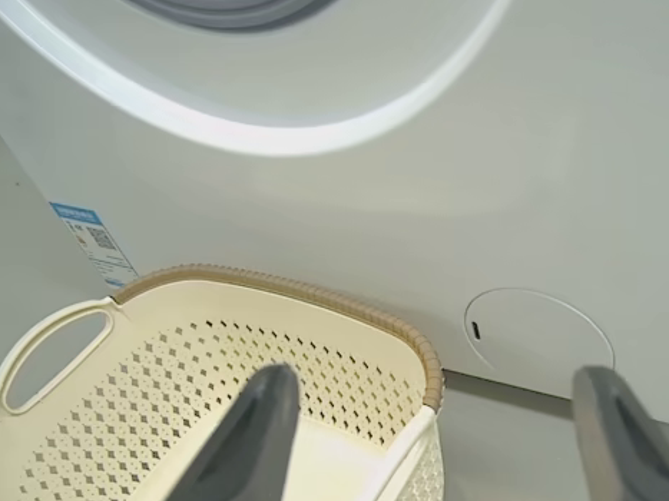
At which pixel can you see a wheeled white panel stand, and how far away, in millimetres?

I can't spot any wheeled white panel stand.

